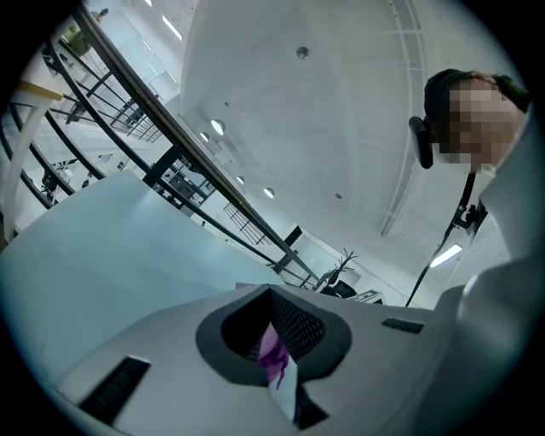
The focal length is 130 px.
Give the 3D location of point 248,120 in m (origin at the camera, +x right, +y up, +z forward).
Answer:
(-0.760, 3.128, 3.497)

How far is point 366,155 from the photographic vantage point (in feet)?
7.351

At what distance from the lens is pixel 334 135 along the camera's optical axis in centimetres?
243.0

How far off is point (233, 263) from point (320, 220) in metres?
4.939

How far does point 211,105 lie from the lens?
137.01 inches

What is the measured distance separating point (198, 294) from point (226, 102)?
5.077 metres

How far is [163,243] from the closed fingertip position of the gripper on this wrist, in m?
0.322

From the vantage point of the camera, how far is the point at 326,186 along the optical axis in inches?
151.20

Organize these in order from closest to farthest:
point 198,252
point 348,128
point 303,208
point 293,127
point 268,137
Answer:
point 198,252, point 348,128, point 293,127, point 268,137, point 303,208

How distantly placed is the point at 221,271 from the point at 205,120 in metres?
6.480

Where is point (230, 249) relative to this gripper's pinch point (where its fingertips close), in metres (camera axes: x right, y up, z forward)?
(-0.242, -0.125, 0.581)

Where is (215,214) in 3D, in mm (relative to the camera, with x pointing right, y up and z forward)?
(-3294, 238, 7188)

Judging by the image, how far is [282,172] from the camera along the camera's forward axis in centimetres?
469.1

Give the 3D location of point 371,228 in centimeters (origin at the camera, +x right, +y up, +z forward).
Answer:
(346.8, -36.4, 382.4)

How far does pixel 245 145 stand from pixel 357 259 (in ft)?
18.895

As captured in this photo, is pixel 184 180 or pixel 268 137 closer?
pixel 268 137

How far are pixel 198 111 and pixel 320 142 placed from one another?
511.0 centimetres

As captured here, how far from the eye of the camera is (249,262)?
779mm

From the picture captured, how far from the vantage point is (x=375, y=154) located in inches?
81.59

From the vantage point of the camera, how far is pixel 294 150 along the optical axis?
3.526 metres

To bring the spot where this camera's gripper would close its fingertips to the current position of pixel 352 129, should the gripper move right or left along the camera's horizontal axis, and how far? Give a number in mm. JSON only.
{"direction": "right", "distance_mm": 1609}

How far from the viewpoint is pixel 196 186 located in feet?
22.505

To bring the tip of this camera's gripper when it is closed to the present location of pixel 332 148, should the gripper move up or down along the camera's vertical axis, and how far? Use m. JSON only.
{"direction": "up", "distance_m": 1.733}

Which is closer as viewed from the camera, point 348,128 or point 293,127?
point 348,128

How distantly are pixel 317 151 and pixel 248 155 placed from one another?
3145mm

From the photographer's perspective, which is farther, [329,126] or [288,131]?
[288,131]

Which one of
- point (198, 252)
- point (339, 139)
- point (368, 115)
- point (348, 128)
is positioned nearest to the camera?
point (198, 252)
